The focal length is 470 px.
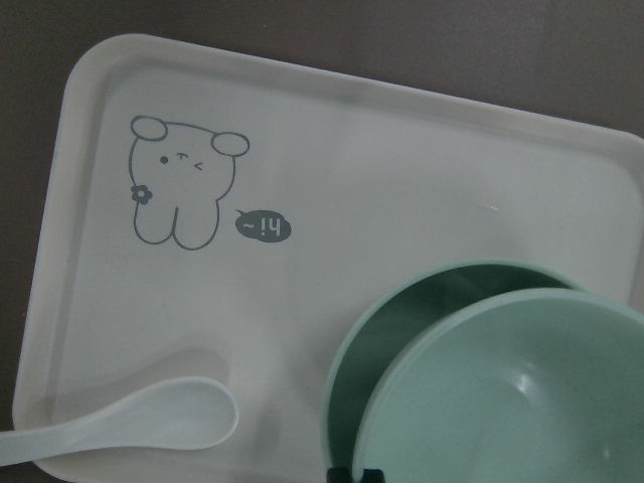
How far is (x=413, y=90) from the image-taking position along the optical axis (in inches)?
9.23

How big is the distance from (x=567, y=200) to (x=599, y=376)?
0.094 m

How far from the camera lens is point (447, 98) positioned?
23.5cm

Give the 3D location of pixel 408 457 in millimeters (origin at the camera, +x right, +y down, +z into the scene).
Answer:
(35, 86, 190)

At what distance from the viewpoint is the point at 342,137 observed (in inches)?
9.39

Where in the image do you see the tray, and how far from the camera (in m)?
[302,140], 0.238 m

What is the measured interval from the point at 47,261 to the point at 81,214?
0.028 metres

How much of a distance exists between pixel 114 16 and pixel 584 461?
0.299m

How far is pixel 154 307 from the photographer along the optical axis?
0.781 feet

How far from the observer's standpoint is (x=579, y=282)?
0.245 metres

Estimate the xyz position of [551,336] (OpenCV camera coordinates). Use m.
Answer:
(0.093, 0.037, 0.189)

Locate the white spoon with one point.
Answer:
(161, 419)

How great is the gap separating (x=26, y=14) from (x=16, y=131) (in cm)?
5.8

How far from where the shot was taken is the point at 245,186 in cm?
23.8

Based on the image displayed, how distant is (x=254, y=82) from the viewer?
0.772ft

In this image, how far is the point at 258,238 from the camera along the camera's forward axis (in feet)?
0.784
